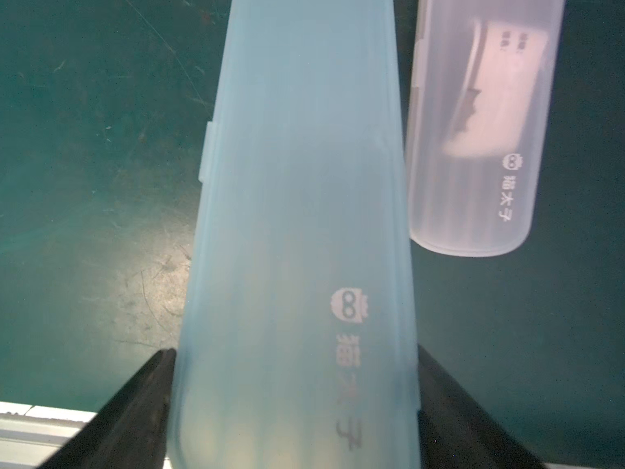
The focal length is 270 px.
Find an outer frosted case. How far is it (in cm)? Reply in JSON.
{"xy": [487, 33], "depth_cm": 16.4}
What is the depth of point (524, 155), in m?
0.170
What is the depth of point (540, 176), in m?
0.184
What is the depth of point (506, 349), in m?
0.197
